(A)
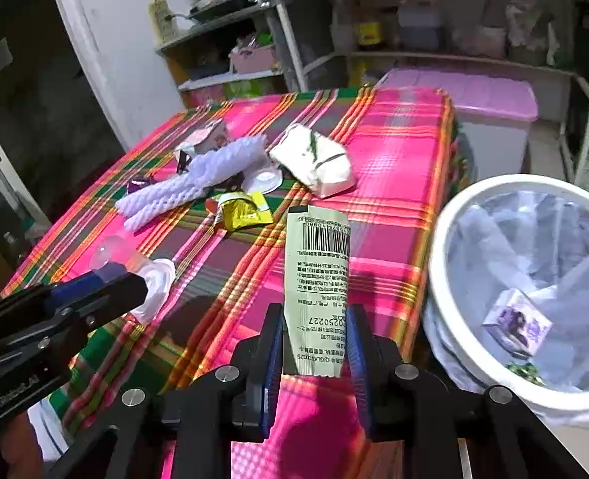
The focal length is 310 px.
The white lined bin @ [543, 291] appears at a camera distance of 29.9 cm.
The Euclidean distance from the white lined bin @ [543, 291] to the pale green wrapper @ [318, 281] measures 35.3 cm.
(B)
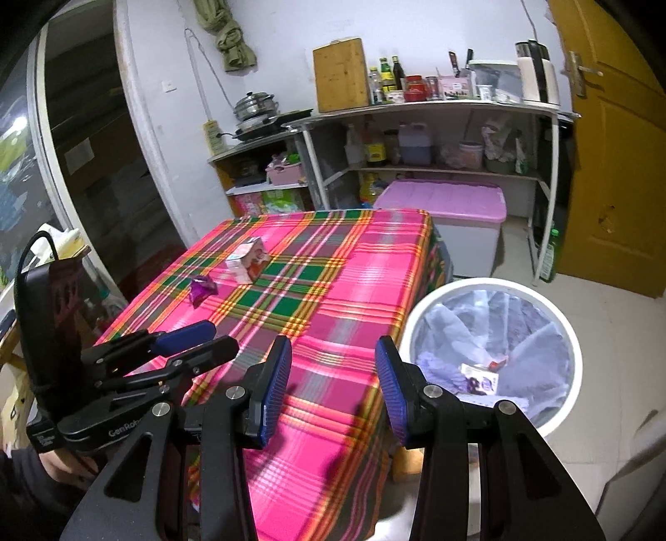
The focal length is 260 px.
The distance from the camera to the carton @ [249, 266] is 40.8 cm.
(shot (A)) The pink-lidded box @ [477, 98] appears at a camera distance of 73.7 cm.
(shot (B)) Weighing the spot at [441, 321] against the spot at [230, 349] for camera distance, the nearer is the spot at [230, 349].
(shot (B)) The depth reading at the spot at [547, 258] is 77.5 cm.
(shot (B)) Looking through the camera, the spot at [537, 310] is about 27.8 cm away.
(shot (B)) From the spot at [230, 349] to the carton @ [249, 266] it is 25.8 cm.
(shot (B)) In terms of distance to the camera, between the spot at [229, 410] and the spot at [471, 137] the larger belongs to the spot at [471, 137].
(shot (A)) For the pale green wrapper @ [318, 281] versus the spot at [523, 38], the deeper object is the spot at [523, 38].
